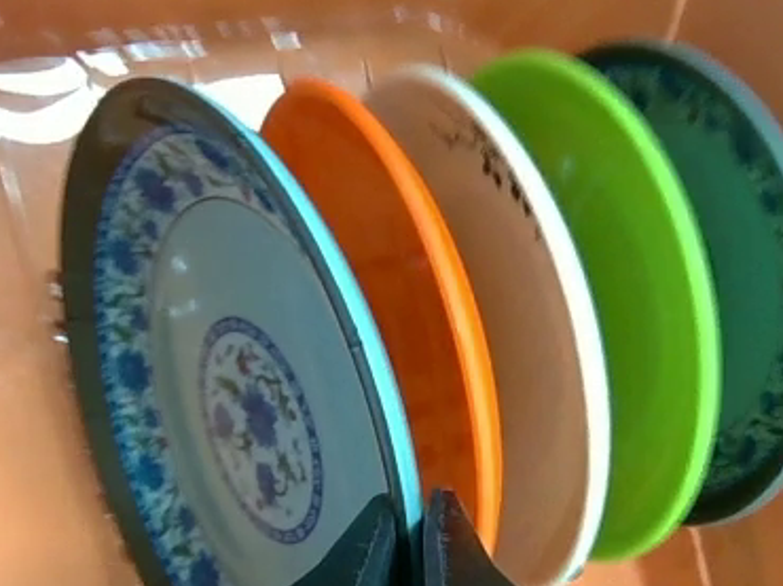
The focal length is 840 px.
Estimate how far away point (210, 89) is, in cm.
28.1
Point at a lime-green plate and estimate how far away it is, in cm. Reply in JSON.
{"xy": [597, 153], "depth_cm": 20.2}
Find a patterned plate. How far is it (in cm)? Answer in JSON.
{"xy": [733, 157], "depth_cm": 21.7}
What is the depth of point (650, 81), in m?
0.233
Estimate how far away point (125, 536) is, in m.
0.238
